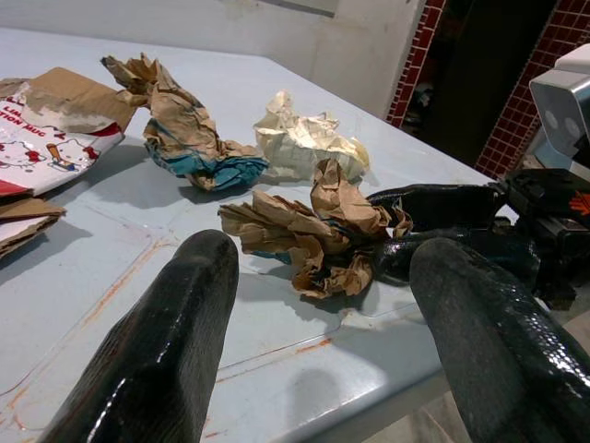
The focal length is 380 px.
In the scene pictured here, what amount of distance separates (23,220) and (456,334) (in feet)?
0.656

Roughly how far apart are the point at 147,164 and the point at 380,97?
90.5cm

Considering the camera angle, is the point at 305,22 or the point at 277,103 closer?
the point at 277,103

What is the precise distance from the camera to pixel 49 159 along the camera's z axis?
0.231m

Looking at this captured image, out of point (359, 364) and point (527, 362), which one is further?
point (359, 364)

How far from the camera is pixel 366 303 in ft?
0.665

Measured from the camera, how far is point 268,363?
0.158 m

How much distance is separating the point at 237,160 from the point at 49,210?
0.407ft

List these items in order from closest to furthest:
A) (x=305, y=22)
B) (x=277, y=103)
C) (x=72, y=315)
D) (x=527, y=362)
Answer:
(x=527, y=362), (x=72, y=315), (x=277, y=103), (x=305, y=22)

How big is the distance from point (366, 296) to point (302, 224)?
0.056m

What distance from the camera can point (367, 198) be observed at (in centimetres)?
21.3

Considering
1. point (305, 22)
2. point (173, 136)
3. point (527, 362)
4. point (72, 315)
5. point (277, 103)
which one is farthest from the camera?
point (305, 22)

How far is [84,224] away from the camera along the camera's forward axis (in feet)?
0.686

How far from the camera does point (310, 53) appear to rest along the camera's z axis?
0.900m

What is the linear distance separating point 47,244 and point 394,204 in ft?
0.602

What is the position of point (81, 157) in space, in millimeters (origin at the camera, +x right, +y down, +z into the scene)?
(-145, -42, 243)

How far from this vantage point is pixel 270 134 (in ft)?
0.945

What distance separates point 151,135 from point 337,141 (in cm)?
18.0

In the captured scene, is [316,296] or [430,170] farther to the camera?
[430,170]

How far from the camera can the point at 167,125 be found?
0.240m

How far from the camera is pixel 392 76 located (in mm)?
1043

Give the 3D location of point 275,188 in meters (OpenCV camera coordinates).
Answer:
(-0.020, -0.026, 0.295)

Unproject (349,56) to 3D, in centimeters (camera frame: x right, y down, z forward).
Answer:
(12.6, -42.1, 95.1)
